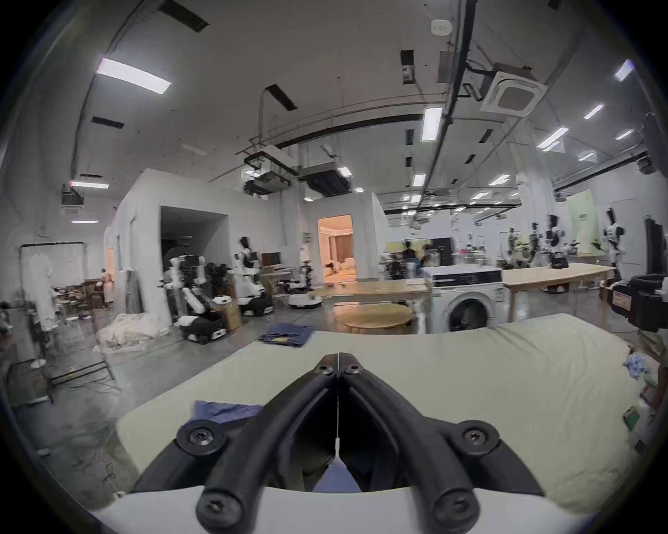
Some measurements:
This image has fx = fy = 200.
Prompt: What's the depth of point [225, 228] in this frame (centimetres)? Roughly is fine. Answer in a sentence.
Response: The camera sees point [225, 228] at a depth of 453 centimetres.

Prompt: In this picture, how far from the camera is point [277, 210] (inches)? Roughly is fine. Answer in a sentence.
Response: Point [277, 210] has a depth from the camera of 248 inches.

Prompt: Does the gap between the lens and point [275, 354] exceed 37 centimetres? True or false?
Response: True.

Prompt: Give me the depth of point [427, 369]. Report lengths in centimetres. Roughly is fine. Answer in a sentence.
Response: The z-distance from the camera to point [427, 369] is 64 centimetres.

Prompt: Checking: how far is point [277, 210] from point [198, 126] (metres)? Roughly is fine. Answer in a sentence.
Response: A straight line from point [277, 210] to point [198, 126] would be 3.87 metres long.

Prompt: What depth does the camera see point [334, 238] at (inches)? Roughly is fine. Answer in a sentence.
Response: Point [334, 238] has a depth from the camera of 273 inches.

